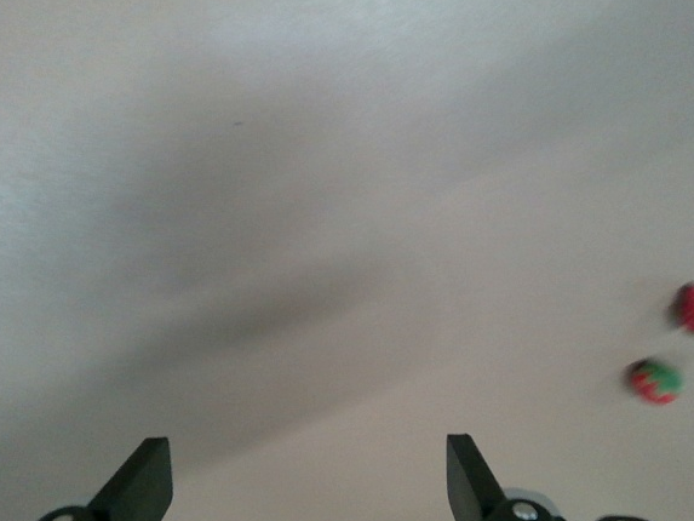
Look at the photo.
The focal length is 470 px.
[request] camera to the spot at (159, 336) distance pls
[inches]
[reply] 12.8 inches
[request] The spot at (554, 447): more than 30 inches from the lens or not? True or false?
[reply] false
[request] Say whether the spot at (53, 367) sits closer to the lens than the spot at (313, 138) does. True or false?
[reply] false
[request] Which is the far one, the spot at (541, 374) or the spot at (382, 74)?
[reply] the spot at (541, 374)
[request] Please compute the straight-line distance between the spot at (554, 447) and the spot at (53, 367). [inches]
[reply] 15.8 inches
